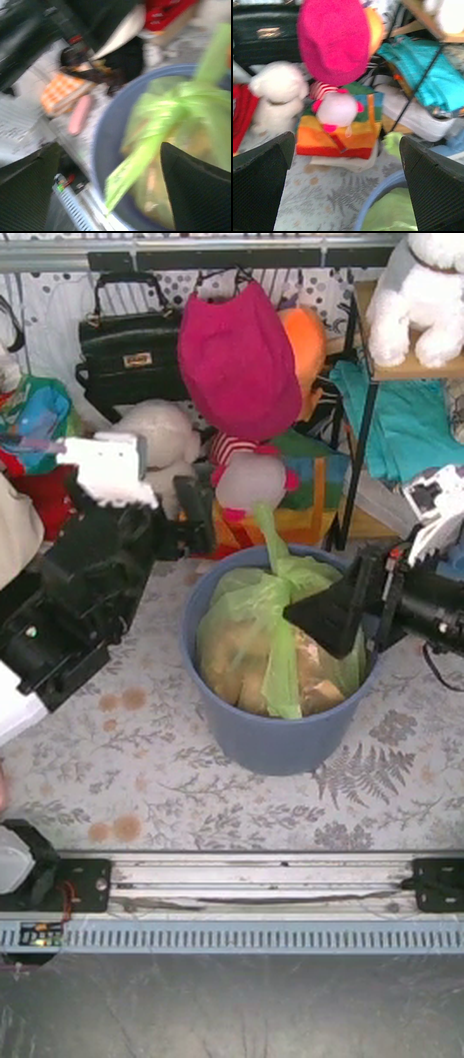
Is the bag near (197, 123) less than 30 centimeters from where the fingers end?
Yes
